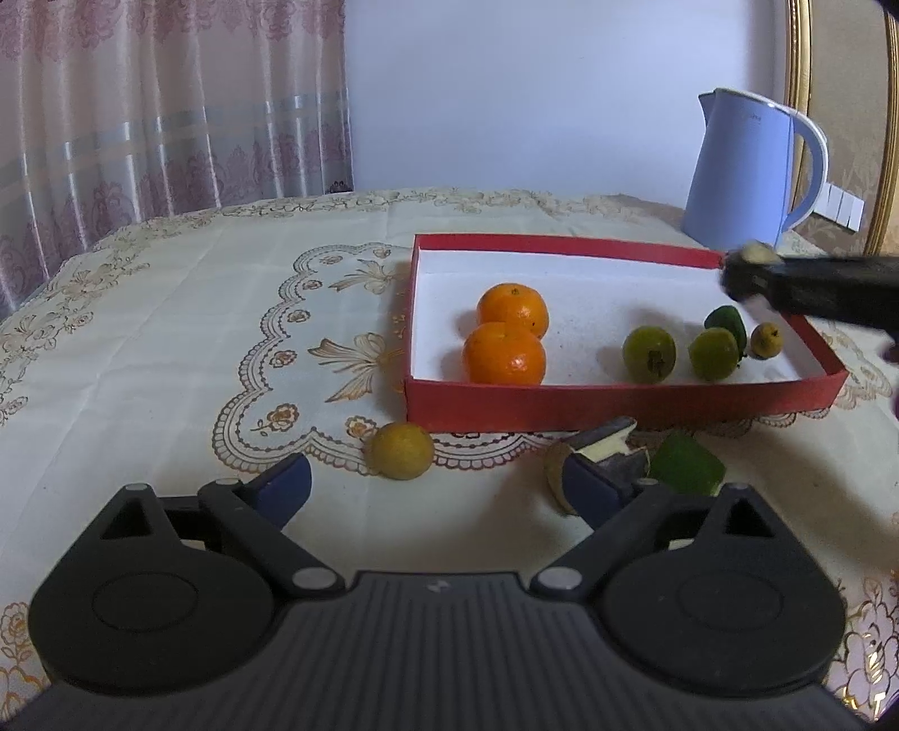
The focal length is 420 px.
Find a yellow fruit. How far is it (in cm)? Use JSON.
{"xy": [402, 459], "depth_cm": 16.9}
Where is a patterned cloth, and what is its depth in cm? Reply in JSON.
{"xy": [197, 338], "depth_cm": 26.5}
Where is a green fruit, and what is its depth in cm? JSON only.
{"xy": [686, 467], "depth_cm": 15.0}
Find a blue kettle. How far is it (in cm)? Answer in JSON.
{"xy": [742, 169], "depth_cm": 39.0}
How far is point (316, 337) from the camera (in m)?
0.27
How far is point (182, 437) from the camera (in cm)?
19.0
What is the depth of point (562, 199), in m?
0.58
